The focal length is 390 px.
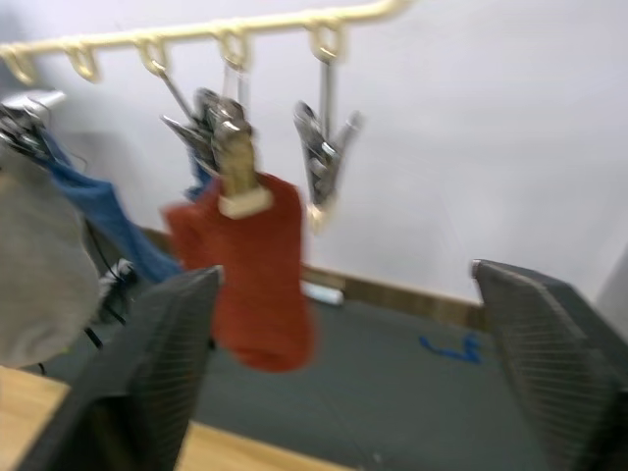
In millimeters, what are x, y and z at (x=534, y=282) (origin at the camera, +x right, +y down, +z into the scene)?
(46, 10, 79)

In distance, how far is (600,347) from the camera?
0.06m

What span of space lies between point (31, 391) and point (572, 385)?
0.38m

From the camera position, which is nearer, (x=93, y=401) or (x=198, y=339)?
(x=93, y=401)

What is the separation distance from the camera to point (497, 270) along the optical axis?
3.77 inches

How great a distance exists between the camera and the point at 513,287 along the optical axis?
8.6cm

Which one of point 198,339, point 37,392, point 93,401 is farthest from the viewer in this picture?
point 37,392

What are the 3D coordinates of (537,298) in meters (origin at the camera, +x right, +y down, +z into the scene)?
(0.045, 0.013, 0.077)

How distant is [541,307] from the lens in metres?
0.07

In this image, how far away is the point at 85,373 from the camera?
0.207 ft

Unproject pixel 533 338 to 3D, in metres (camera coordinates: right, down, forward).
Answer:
(0.044, 0.021, 0.077)

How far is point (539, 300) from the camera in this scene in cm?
7.6

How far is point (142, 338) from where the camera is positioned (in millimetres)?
67

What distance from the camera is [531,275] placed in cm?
8.4

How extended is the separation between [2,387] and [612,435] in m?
0.41

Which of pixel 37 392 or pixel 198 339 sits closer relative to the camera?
pixel 198 339

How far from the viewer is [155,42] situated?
0.24m

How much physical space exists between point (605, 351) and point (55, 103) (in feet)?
3.60

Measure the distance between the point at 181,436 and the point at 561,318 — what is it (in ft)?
0.25

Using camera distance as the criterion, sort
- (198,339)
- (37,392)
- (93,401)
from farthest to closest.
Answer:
(37,392), (198,339), (93,401)

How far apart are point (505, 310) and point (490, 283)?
11 mm
